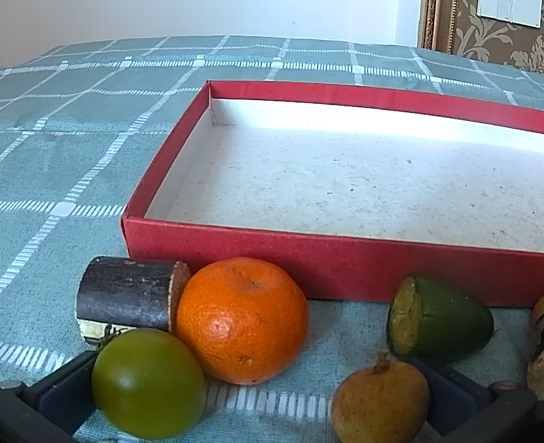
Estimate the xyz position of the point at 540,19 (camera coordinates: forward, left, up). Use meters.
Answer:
(0.791, -0.574, 0.439)

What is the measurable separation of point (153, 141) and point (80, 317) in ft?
0.629

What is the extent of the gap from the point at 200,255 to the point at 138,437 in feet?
0.235

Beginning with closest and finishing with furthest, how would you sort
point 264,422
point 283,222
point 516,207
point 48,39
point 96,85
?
point 264,422 < point 283,222 < point 516,207 < point 96,85 < point 48,39

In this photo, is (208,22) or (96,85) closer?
(96,85)

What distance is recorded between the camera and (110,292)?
5.52 inches

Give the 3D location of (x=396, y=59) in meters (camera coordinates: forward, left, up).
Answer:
(0.538, -0.157, 0.205)

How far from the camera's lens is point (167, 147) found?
22.3cm

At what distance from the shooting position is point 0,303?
6.74 inches

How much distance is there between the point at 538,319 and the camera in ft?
0.487

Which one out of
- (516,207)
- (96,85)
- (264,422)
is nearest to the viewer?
(264,422)

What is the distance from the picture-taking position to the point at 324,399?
5.57 inches

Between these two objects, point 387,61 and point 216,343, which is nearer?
point 216,343

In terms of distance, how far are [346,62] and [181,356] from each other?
18.22 inches

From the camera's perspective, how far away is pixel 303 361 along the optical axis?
6.08 inches

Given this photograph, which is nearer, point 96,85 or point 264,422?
point 264,422

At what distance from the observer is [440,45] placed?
0.794 meters

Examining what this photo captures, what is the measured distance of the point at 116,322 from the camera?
13.8 centimetres

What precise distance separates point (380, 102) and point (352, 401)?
0.245 m

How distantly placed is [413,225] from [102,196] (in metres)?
0.169

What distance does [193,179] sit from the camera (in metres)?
0.256

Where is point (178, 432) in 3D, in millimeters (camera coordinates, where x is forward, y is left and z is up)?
(119, 27, -60)

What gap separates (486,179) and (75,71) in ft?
1.473
